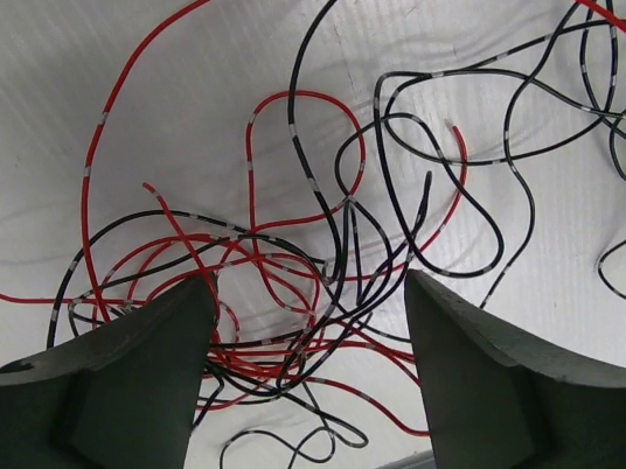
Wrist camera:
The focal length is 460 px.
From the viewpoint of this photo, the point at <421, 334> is thirteen centimetres away.
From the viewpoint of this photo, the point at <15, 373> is seven centimetres away.
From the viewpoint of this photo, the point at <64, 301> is seventeen centimetres away.
